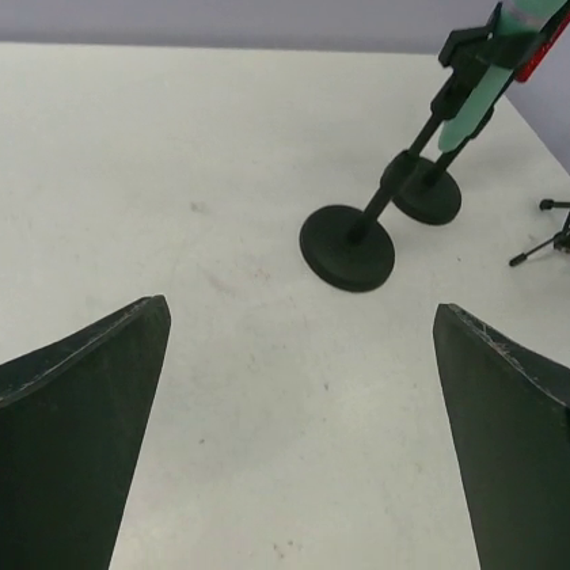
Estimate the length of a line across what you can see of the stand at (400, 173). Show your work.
Real size ≈ 27.9 cm
Opposite edges: (324, 280), (498, 36)
Apparent size = √((498 - 324)² + (280 - 36)²) = 300 px
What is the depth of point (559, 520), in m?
0.072
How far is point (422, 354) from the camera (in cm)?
54.7
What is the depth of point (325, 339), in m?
0.516
